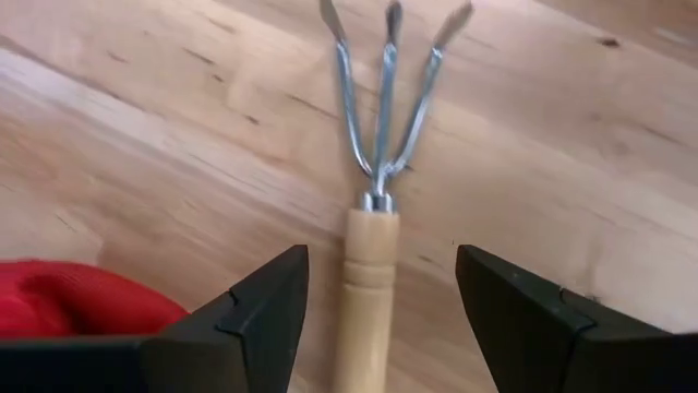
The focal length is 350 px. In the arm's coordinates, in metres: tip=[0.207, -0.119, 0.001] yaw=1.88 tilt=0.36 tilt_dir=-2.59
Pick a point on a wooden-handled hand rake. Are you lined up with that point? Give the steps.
Wooden-handled hand rake: at (374, 218)
Going straight down, the gripper lands at: (389, 252)
Error right in the image ≈ -0.005 m
Error up in the image ≈ 0.011 m
Image right, in the arm's axes = (cos(yaw), sin(yaw)) = (cos(1.88), sin(1.88)) = (-0.304, 0.953)
Image up, in the arm's axes = (-sin(yaw), cos(yaw)) = (-0.953, -0.304)
Move = error right × image right + error up × image up = -0.005 × (-0.304, 0.953) + 0.011 × (-0.953, -0.304) = (-0.009, -0.008) m
Target = tip + move = (0.207, -0.119) + (-0.009, -0.008) = (0.198, -0.127) m
Distance to move = √((-0.009)² + (-0.008)²) = 0.012 m
Lined up (within 0.02 m)? 0.012 < 0.02, so yes
